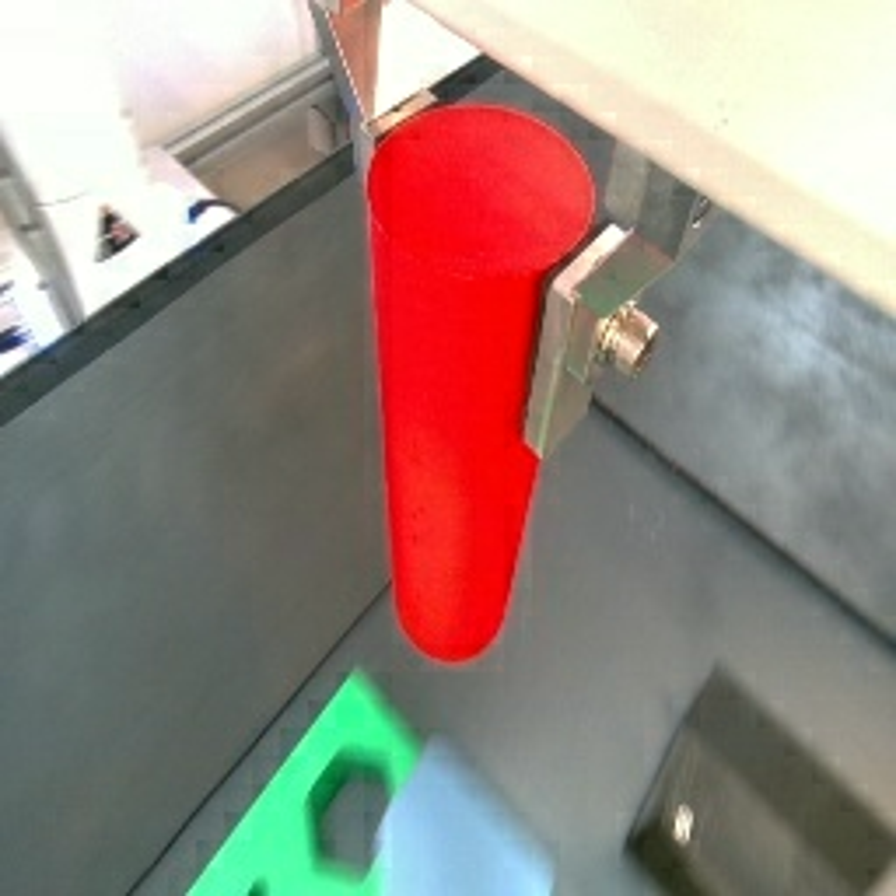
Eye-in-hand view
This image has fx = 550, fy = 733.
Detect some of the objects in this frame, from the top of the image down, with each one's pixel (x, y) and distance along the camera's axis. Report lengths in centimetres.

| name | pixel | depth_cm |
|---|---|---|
| blue block | [442, 834] | 21.2 |
| green block with holes | [274, 848] | 29.9 |

